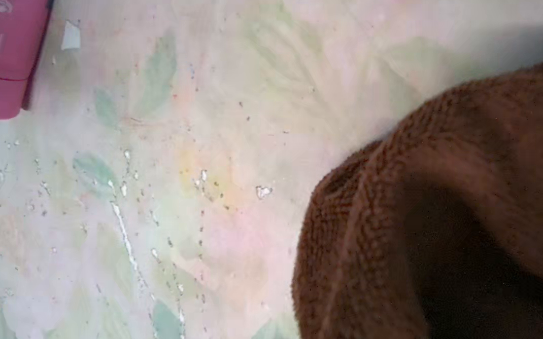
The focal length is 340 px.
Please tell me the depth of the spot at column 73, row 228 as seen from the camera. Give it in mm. 212 millimetres
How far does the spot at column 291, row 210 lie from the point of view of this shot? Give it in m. 0.125 metres
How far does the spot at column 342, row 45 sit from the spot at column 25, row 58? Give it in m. 0.173 metres
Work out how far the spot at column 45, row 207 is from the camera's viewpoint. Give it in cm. 22.7 centimetres
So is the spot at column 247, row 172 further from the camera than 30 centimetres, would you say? no
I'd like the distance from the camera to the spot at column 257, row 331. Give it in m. 0.141 metres
